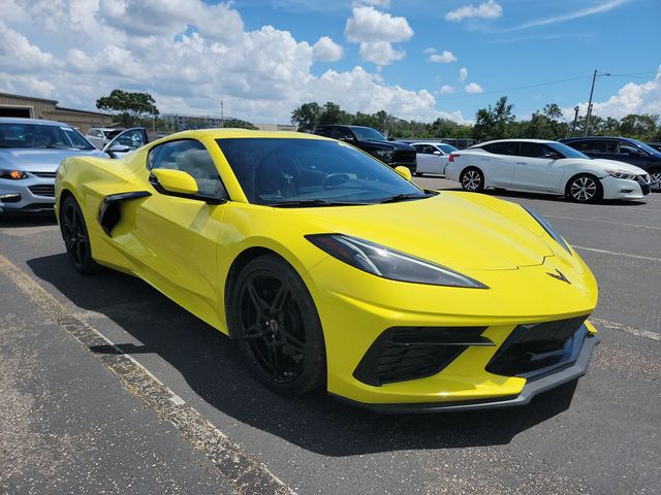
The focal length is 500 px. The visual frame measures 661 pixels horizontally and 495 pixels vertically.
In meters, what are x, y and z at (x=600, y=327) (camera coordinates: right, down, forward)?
(1.85, 0.55, 3.41)

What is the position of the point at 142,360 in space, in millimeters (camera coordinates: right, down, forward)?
(-1069, 641, 2822)

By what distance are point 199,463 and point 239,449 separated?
17cm

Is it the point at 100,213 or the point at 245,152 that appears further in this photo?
the point at 100,213

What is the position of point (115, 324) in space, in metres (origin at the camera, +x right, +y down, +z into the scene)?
(-1.45, 0.52, 3.34)

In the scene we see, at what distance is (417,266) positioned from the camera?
208 centimetres

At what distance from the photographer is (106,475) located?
6.20 feet

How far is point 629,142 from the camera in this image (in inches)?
536

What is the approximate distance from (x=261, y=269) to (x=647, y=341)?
2.55 m

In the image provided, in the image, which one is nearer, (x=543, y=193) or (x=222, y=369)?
(x=222, y=369)

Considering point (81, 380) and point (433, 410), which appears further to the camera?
point (81, 380)

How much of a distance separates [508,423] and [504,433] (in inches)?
3.4

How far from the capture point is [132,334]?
3.18 meters

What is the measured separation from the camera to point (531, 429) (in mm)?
2219

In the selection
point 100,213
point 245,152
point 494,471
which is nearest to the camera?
point 494,471

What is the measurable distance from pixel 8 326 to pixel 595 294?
354 centimetres

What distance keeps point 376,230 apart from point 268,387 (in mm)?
962

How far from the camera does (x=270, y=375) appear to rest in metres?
2.48

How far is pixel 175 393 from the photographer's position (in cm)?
248

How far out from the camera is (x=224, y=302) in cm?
266

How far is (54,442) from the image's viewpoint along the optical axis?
2.08 meters

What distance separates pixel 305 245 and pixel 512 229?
131 cm

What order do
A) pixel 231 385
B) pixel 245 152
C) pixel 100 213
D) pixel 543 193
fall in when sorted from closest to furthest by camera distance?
pixel 231 385, pixel 245 152, pixel 100 213, pixel 543 193
